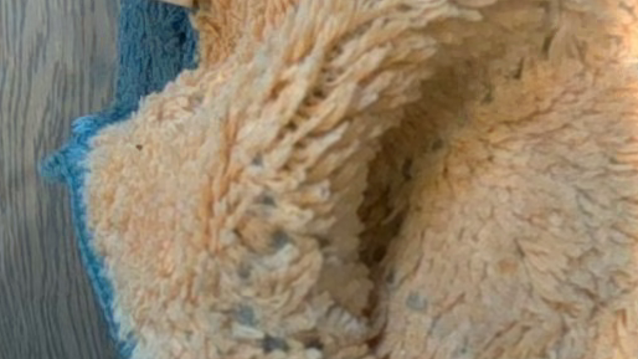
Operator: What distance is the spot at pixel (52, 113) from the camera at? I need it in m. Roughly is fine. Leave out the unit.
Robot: 0.41
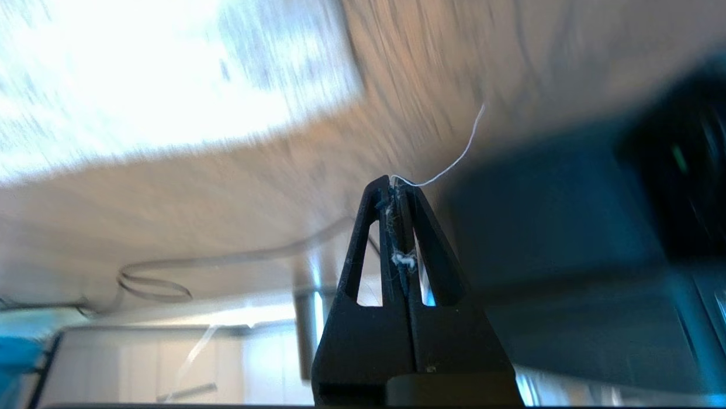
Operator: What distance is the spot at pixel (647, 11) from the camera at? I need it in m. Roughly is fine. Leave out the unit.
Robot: 0.29
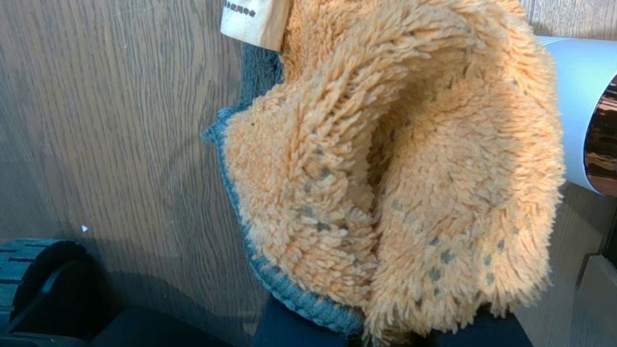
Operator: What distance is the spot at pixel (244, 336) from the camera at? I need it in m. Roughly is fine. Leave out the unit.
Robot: 0.53
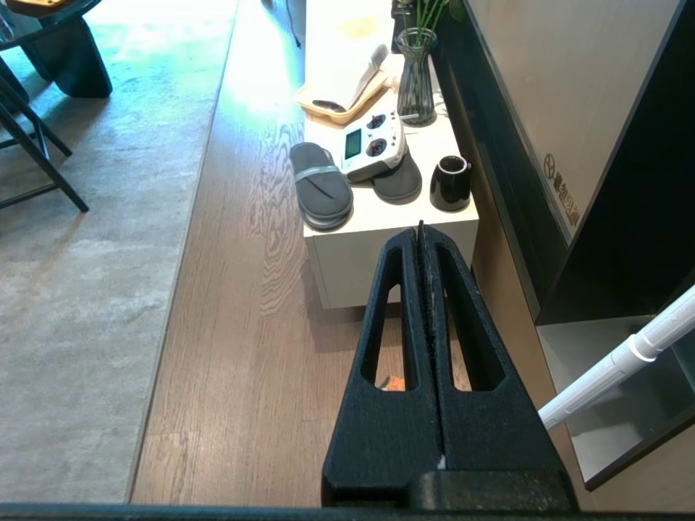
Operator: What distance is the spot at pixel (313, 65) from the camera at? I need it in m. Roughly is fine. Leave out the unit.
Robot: 1.40
